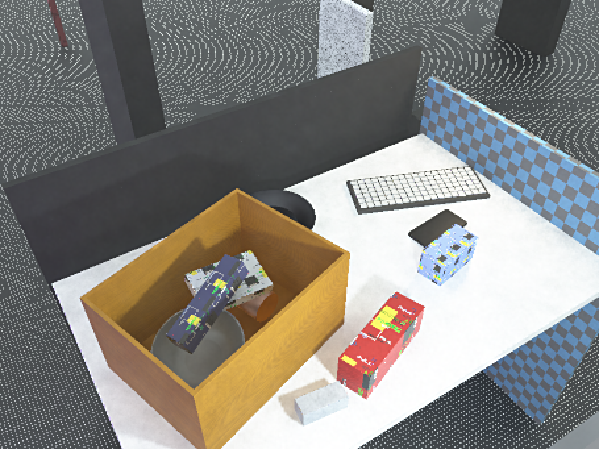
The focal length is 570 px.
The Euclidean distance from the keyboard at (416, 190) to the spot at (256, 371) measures 0.76m.
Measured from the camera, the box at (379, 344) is 1.08m away.
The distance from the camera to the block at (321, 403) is 1.04m.
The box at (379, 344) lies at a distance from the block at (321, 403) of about 0.16m.
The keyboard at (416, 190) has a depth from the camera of 1.53m.
